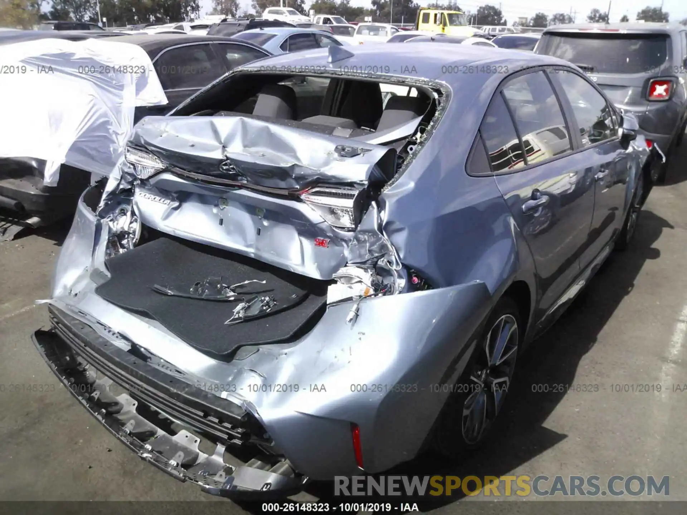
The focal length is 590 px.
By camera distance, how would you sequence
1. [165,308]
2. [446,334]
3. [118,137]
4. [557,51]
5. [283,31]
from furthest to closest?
1. [283,31]
2. [557,51]
3. [118,137]
4. [165,308]
5. [446,334]

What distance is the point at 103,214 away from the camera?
3.01 metres

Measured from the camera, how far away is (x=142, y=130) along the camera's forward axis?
9.41ft

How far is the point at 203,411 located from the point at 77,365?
1.00 m

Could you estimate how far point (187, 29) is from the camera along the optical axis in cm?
2238

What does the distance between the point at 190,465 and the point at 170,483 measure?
1.75 feet

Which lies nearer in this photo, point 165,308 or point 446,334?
point 446,334

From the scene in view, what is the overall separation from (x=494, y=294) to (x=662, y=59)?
6042 millimetres

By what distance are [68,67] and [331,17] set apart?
2988 centimetres

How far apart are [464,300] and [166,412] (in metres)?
1.19

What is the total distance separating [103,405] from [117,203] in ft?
3.48

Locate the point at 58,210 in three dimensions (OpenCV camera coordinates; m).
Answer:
(-2.40, -0.40, 4.92)

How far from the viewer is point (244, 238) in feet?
8.57

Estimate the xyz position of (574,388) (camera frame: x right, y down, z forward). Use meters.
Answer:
(1.30, 0.74, 3.30)

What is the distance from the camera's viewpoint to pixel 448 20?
26969mm

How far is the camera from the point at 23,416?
3.01m

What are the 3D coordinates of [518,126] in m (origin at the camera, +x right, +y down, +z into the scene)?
(0.87, -0.65, 2.90)

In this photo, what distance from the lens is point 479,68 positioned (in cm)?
284

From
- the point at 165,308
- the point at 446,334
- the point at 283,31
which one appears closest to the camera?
the point at 446,334

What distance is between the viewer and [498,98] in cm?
278

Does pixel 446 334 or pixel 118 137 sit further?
pixel 118 137

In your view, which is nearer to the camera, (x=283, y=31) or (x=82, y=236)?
(x=82, y=236)

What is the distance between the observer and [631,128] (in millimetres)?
4461
